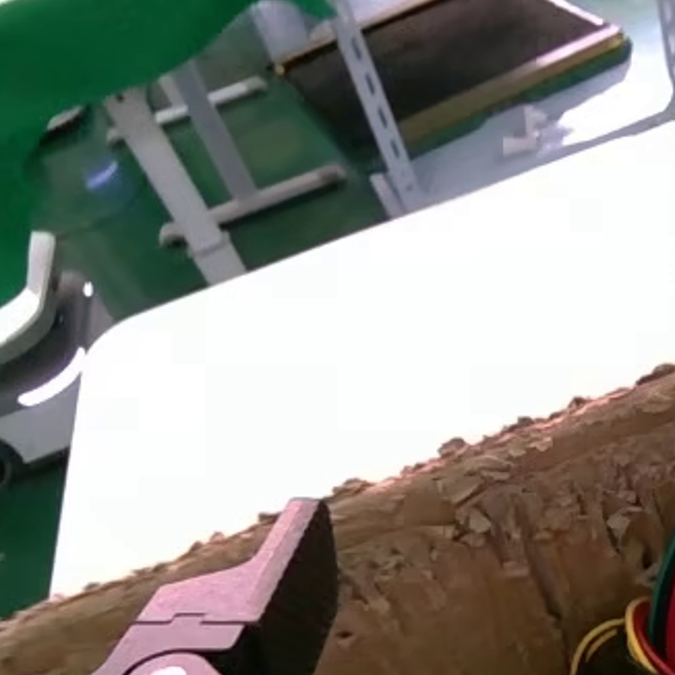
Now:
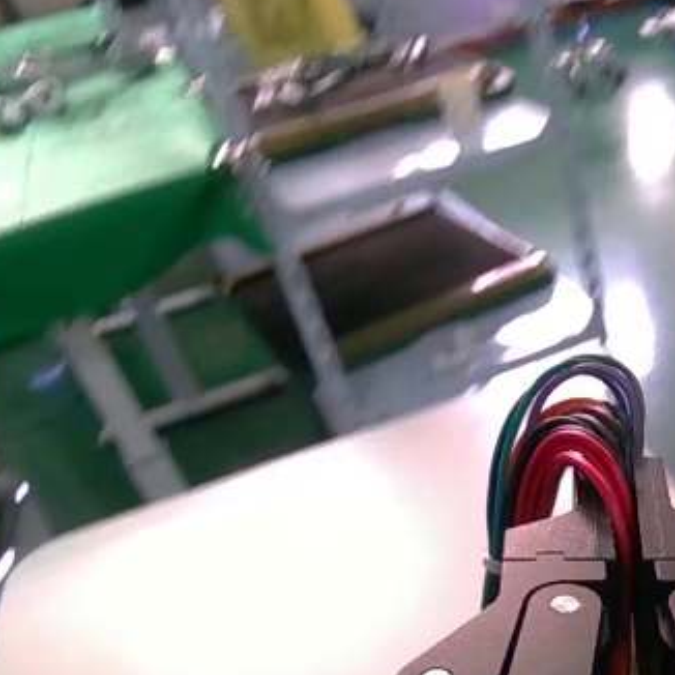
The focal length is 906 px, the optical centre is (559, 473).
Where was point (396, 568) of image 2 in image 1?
[481, 338]
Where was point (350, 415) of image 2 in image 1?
[418, 198]
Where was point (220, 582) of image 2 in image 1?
[301, 354]
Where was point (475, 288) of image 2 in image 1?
[543, 65]
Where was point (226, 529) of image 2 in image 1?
[303, 302]
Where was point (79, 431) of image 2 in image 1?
[137, 234]
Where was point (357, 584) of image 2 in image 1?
[441, 355]
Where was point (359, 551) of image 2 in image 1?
[441, 322]
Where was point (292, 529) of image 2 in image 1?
[371, 301]
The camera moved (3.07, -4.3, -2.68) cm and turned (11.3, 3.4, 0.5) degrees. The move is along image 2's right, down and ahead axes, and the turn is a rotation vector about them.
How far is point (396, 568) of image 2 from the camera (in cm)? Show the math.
In image 1: (481, 338)
Lens distortion: small
With the camera's turn undone = (481, 338) rotated by (-11.3, -3.4, -0.5) degrees = (427, 518)
Disparity in y = 518 - 568 = -50 px
Pixels from centre = 518 - 473 = 45 px
Depth = (focal length * move down - pixels from centre * move ahead) / disparity = (906 * (-4.3) - 45 * (-2.68)) / (-50) = (-3895.8 - (-120.6)) / (-50) = -3775.2 / (-50) = 75.5 cm
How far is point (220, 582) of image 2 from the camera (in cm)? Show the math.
In image 1: (301, 354)
Lens distortion: small
With the camera's turn undone = (301, 354) rotated by (-11.3, -3.4, -0.5) degrees = (243, 535)
Disparity in y = 535 - 582 = -47 px
Pixels from centre = 535 - 473 = 62 px
Depth = (focal length * move down - pixels from centre * move ahead) / disparity = (906 * (-4.3) - 62 * (-2.68)) / (-47) = (-3895.8 - (-166.16)) / (-47) = -3729.64 / (-47) = 79.4 cm
